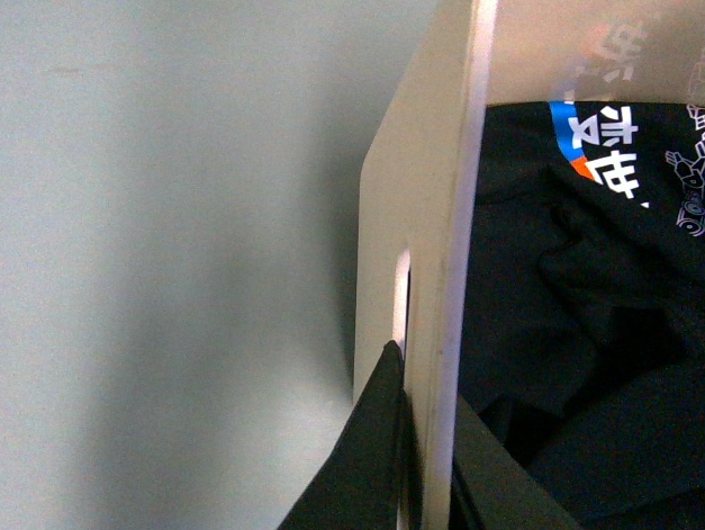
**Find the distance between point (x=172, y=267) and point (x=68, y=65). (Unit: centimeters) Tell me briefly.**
Around 15.8 cm, point to point.

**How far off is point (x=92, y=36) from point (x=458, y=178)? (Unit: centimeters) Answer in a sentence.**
I'd say 35.1 cm.

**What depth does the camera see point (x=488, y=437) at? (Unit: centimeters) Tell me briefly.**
7.0 cm.

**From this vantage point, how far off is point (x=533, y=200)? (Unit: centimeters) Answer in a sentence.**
It's roughly 26.0 cm from the lens.

